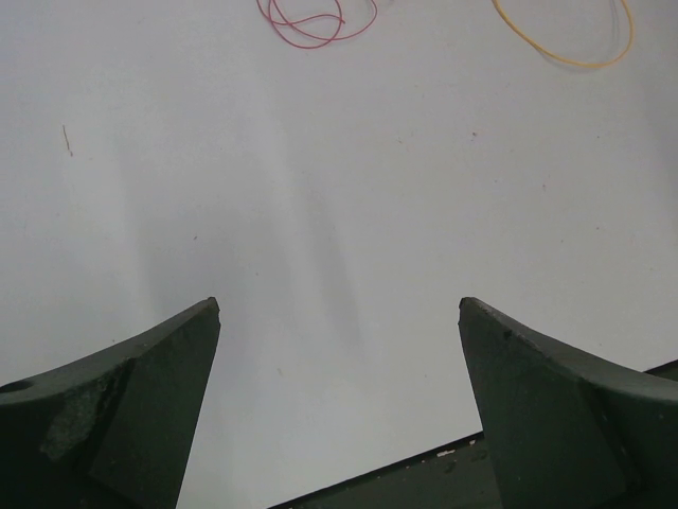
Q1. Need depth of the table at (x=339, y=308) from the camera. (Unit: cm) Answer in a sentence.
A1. Measured from the camera, the table at (x=339, y=308) is 33.7 cm away.

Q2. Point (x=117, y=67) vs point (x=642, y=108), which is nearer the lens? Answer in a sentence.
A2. Looking at point (x=117, y=67) and point (x=642, y=108), the camera sits closer to point (x=117, y=67).

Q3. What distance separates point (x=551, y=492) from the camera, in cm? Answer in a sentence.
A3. Point (x=551, y=492) appears at a camera distance of 8.6 cm.

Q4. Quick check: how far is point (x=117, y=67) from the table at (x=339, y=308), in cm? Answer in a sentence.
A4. The Euclidean distance from point (x=117, y=67) to the table at (x=339, y=308) measures 26.5 cm.

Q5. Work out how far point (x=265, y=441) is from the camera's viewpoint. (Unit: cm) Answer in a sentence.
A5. Seen from the camera, point (x=265, y=441) lies at a depth of 31.7 cm.

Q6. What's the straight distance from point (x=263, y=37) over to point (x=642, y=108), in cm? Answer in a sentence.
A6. Point (x=263, y=37) and point (x=642, y=108) sit about 36.8 cm from each other.

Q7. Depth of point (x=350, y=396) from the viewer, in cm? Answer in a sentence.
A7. Point (x=350, y=396) appears at a camera distance of 33.0 cm.

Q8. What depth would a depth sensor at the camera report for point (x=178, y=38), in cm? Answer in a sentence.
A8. The depth of point (x=178, y=38) is 34.1 cm.

